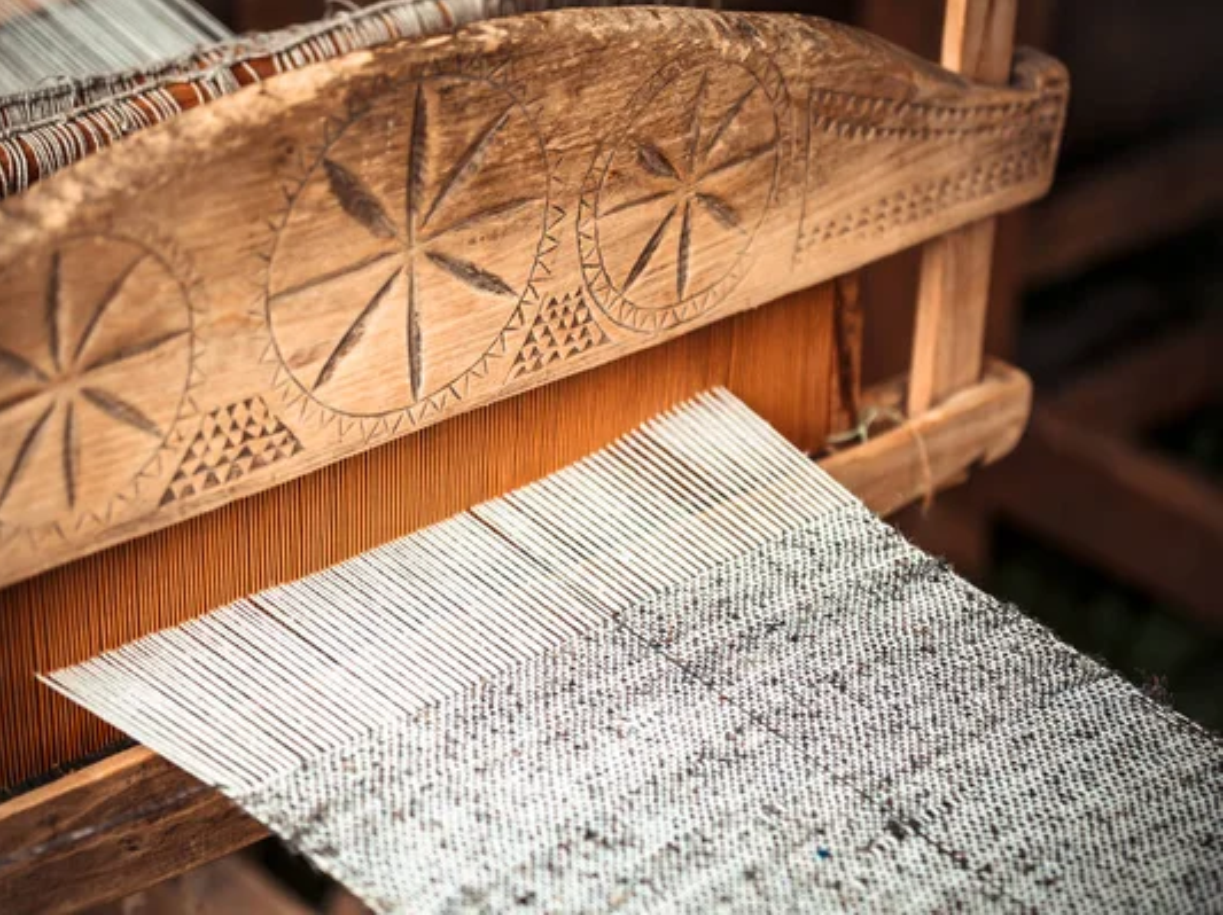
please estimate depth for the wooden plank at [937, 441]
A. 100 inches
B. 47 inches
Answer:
B.
